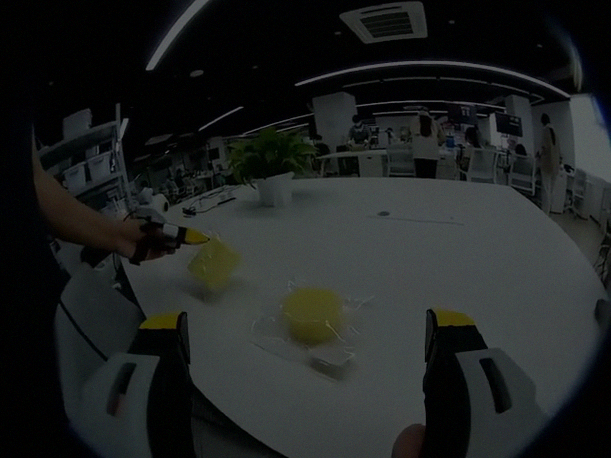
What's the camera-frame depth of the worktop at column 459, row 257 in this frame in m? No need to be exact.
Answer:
0.3
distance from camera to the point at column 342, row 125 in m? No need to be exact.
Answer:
5.2
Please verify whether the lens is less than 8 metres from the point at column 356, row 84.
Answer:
Yes.
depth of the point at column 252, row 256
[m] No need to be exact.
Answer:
0.5
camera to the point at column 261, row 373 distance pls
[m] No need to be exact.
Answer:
0.2
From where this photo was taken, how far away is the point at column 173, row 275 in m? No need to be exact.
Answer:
0.4
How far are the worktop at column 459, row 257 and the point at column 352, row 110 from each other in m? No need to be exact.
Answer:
6.2
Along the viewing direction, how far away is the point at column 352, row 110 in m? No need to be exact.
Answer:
5.3
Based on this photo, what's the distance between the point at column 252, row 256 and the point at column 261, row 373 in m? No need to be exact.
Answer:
0.3
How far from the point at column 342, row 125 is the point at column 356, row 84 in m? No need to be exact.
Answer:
1.3
